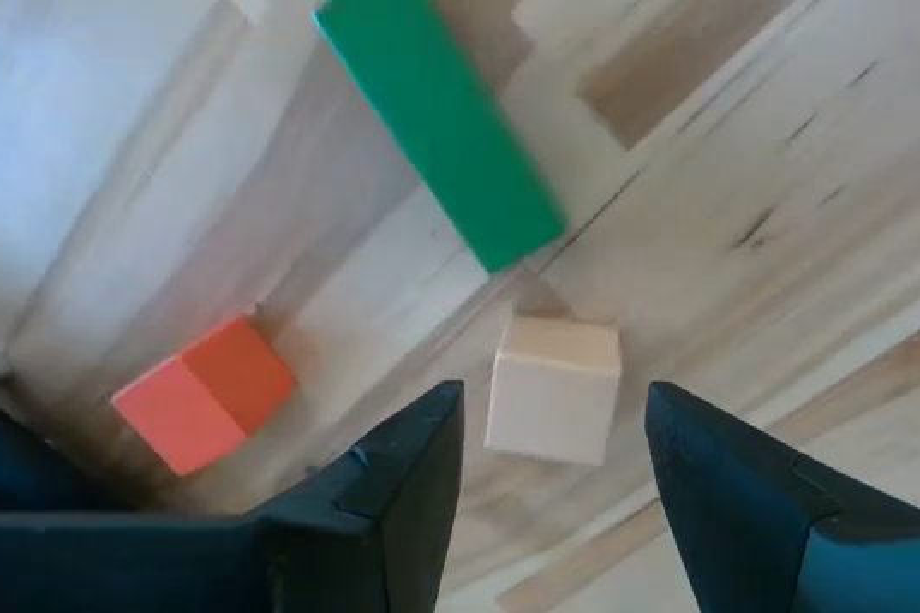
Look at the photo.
If this photo were flipped left-to-right, would the plain wood cube at (557,357) appear to the left or right of the green bar block at (391,36)? Answer: Left.
To slide the red-orange cube at (199,403) until it touches the plain wood cube at (557,357), which way, left or right, must the red-orange cube at (199,403) be pushed as seen in the image? Answer: Right.
If something struck the red-orange cube at (199,403) on its left as seen in the photo, would the red-orange cube at (199,403) move toward the edge or the middle of the frame? Answer: The middle.
Suppose you tipped the photo onto its side so its top edge faced right. Which of the red-orange cube at (199,403) or the green bar block at (391,36) would sit nearer the right edge? Answer: The green bar block.
